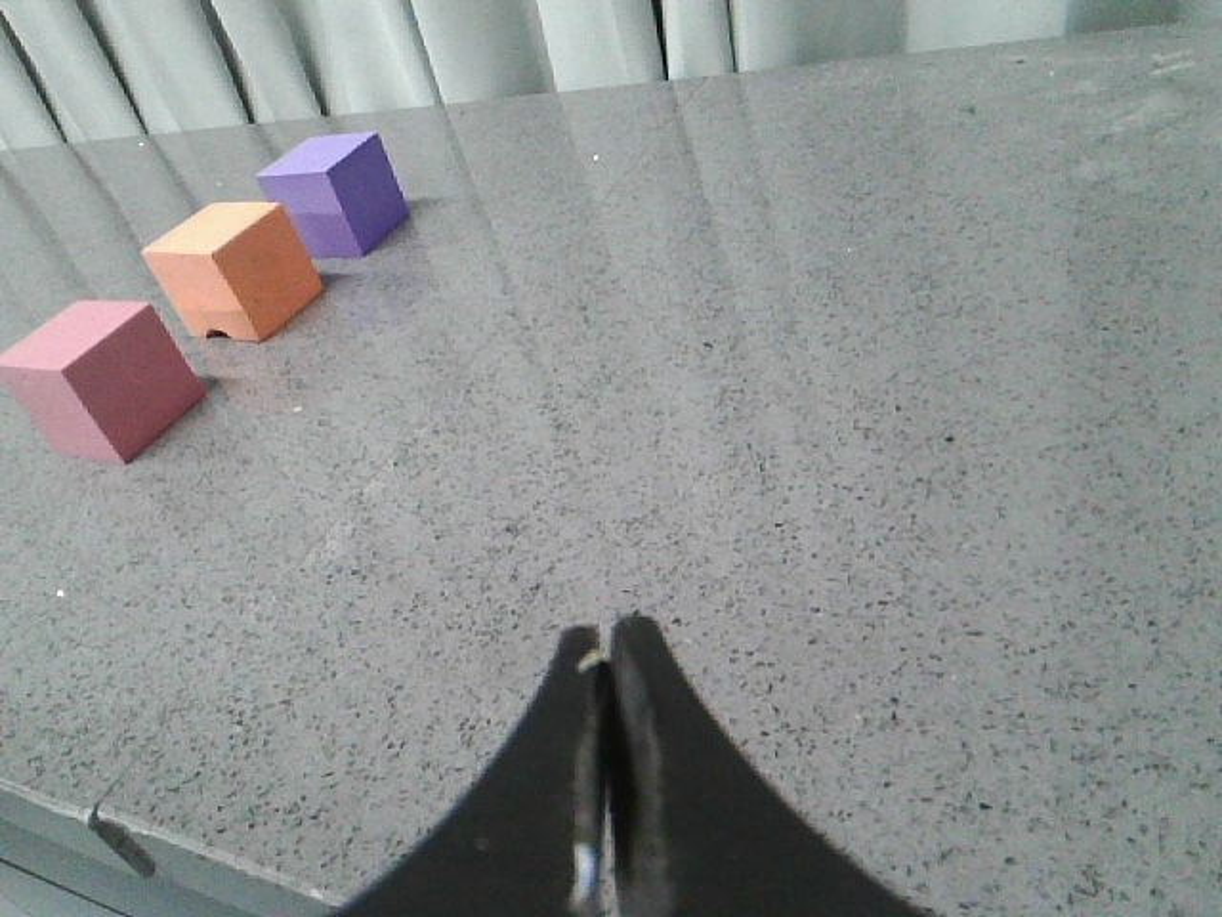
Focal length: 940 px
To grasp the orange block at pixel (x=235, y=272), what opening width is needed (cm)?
8.3 cm, roughly.
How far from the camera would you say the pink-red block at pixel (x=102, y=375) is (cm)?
The depth is 45.6 cm.
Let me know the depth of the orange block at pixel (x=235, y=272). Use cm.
Its depth is about 52.4 cm.
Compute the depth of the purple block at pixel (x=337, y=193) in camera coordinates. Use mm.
Around 582 mm.
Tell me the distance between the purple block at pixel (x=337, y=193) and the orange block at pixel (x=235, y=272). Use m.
Just about 0.091 m.
